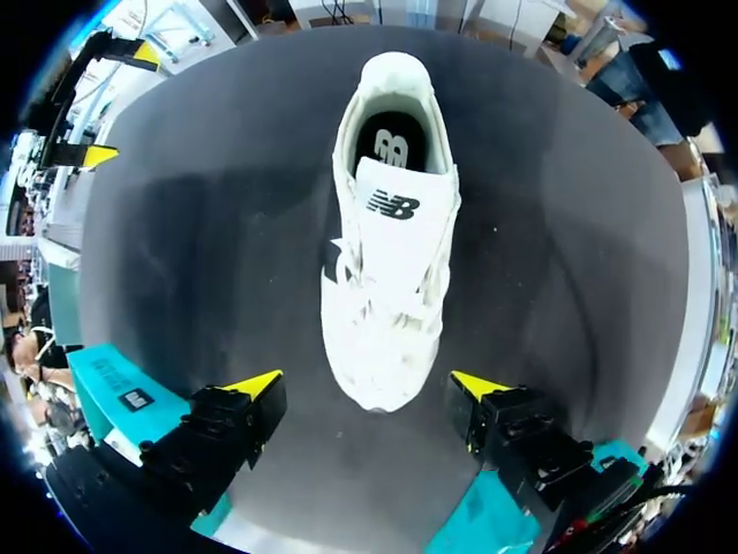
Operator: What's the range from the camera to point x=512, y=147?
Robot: 21.7 cm
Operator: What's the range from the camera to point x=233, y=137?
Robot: 25.0 cm
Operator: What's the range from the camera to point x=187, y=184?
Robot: 26.1 cm
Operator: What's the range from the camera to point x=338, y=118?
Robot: 23.6 cm
